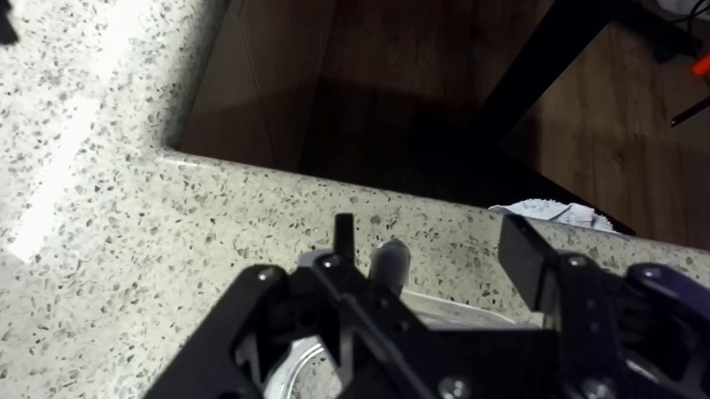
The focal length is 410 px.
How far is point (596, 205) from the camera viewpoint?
3.780 ft

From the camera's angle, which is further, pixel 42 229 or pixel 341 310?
pixel 42 229

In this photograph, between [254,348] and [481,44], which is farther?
[481,44]

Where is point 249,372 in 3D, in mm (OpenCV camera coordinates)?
(-24, 38, 90)

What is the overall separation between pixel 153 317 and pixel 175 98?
12.7 cm

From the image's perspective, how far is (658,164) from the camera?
3.993 feet

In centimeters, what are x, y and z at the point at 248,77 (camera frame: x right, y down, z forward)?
(-11.1, -12.5, 41.6)

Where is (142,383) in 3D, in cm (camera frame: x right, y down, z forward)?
(-10.2, 8.7, 19.3)

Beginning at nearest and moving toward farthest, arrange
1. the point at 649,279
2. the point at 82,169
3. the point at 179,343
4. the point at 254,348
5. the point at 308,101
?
the point at 254,348
the point at 649,279
the point at 179,343
the point at 82,169
the point at 308,101

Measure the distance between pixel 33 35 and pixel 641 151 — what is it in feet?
4.72

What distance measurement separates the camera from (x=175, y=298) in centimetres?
20.6

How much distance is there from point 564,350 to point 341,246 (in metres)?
0.07

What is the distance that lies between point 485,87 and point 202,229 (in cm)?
114.7

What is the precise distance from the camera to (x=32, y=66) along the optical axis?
24.1 cm

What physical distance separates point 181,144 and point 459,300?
0.622 feet

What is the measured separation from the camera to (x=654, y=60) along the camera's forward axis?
1349 mm

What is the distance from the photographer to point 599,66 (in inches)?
51.89

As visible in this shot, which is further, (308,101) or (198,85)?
(308,101)

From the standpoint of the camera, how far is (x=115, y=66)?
24.4cm

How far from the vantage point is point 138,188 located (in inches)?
8.77

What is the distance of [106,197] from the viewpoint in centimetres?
22.0

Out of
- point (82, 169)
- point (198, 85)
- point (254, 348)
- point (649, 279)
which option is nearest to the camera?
point (254, 348)

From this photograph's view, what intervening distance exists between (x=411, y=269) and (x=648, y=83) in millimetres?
1484
